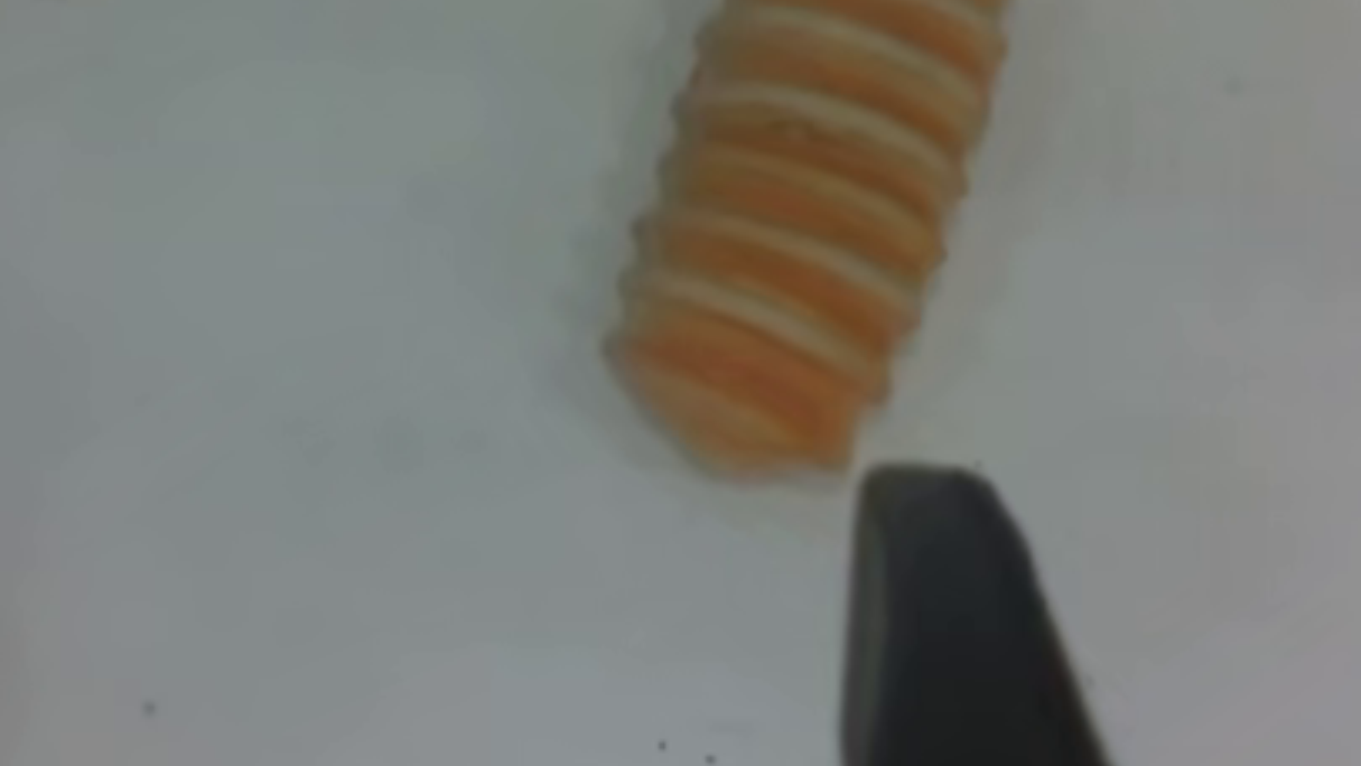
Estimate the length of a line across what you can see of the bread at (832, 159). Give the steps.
Actual span ≈ 6.2 cm
Edge pixels: (673, 107), (957, 201)
Apparent span = √((957 - 673)² + (201 - 107)²) = 299 px
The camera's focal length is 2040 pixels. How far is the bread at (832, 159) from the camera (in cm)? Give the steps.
Depth = focal length × actual span / apparent span = 2040 × 6.2 / 299 = 42.3 cm
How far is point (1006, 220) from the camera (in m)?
0.45
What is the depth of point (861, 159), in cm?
42.0
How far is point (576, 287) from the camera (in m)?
0.46
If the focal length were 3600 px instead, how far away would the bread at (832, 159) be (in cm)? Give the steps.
Depth = focal length × actual span / apparent span = 3600 × 6.2 / 299 = 74.6 cm
